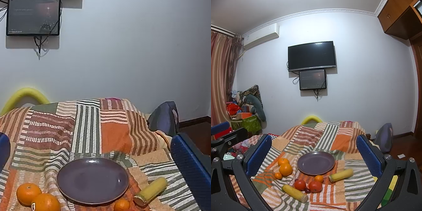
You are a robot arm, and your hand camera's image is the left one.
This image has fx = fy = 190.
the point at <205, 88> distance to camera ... 2.142 m.
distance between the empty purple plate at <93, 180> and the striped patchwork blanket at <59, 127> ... 0.265 m.
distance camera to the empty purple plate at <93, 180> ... 0.510 m.
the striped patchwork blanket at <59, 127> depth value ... 0.699 m.
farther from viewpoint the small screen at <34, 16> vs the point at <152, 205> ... The small screen at <34, 16>.
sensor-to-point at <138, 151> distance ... 0.697 m.
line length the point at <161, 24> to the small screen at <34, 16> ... 1.149 m.
